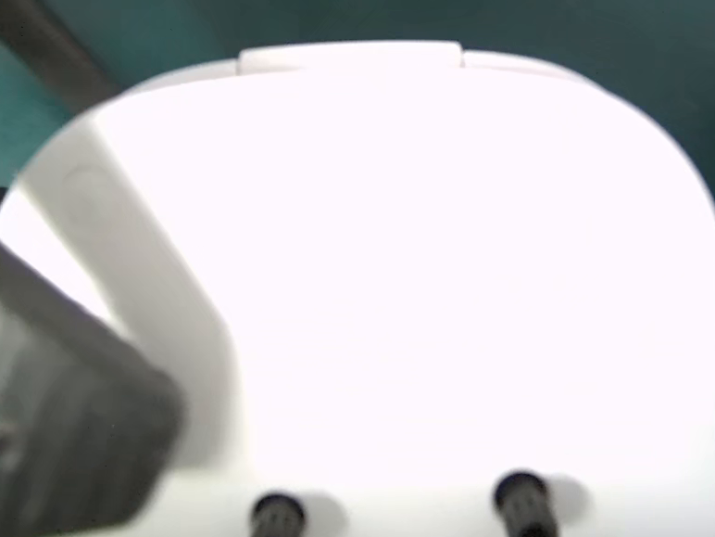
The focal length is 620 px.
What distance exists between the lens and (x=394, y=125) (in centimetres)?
6.6

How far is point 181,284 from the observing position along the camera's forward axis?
0.069 meters

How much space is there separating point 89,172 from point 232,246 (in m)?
0.018

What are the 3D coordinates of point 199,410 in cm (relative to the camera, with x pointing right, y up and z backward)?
(-1.8, -1.4, -7.2)

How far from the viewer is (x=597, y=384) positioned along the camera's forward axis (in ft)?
0.231

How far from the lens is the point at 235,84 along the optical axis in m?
0.067

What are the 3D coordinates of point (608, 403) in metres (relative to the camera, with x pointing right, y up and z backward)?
(0.027, -0.013, -0.071)

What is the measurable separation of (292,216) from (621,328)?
0.037 meters

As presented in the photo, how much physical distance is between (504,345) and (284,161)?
1.19 inches

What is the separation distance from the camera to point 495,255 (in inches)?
2.68

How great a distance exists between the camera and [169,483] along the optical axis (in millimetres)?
73

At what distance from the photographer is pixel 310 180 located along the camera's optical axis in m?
0.067

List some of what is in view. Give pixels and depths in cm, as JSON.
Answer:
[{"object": "alarm", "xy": [364, 281], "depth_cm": 6.9}]

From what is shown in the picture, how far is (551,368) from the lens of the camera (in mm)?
70
